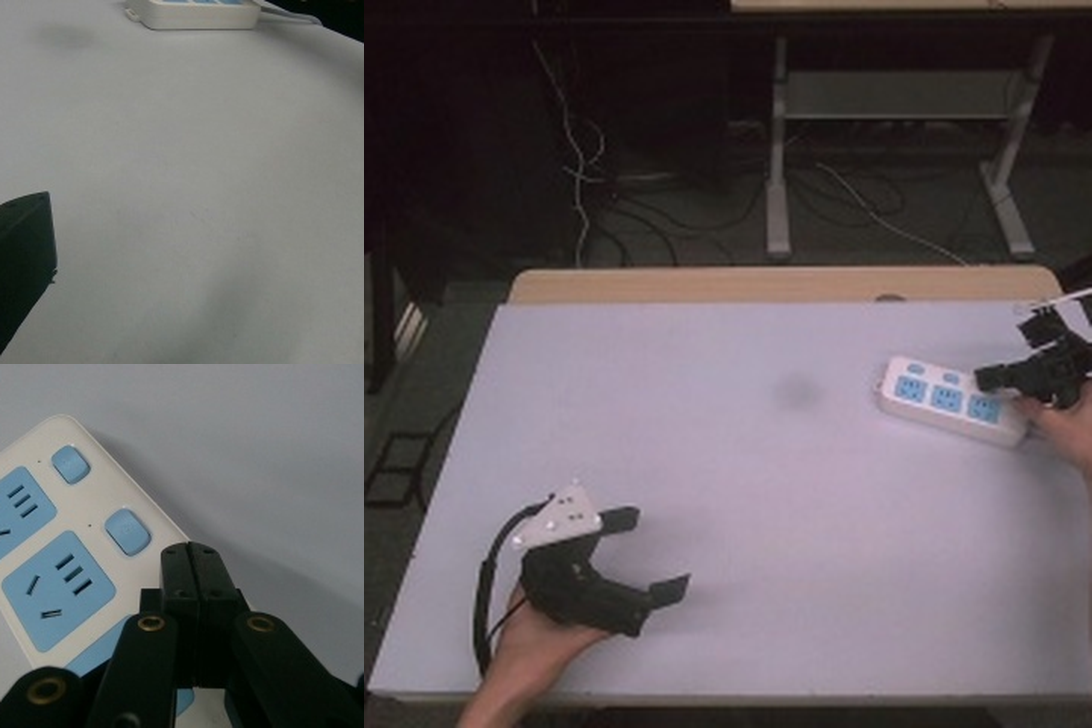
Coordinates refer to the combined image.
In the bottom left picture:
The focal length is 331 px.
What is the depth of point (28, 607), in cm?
11.8
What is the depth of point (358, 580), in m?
0.129
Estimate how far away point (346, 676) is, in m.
0.118
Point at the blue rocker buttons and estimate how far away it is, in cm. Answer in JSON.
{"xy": [125, 531], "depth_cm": 12.1}
